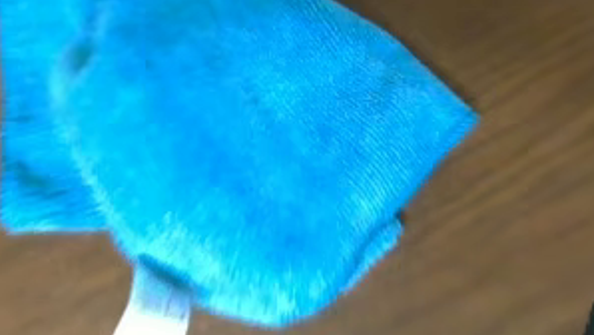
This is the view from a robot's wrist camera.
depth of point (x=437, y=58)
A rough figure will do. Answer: 26cm
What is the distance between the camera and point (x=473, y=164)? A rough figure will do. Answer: 25cm
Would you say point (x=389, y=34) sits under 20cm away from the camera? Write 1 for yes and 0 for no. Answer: 0
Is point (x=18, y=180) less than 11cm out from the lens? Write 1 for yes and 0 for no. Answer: 0
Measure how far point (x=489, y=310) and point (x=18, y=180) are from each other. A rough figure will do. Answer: 19cm
